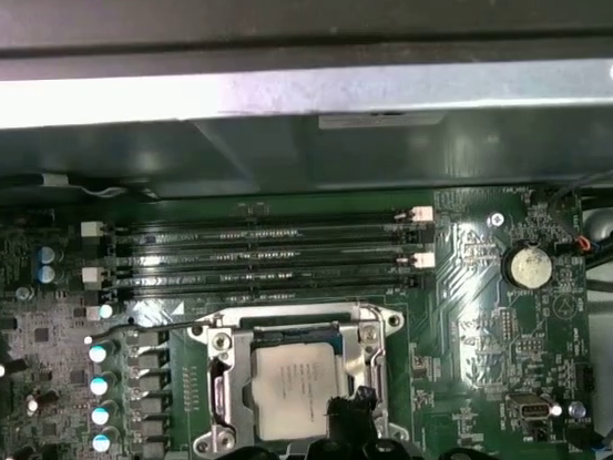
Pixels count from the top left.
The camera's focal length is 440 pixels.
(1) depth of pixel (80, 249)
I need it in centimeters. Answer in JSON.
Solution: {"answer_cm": 21.5}
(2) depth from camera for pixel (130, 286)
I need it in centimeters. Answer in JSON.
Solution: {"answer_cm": 21.1}
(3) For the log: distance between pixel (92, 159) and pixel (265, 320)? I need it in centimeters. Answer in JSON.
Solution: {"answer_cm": 10.5}
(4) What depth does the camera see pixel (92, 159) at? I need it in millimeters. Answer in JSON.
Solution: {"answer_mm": 148}
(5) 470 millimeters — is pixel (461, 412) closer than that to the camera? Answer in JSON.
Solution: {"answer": true}
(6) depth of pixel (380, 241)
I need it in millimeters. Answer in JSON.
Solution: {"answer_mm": 209}
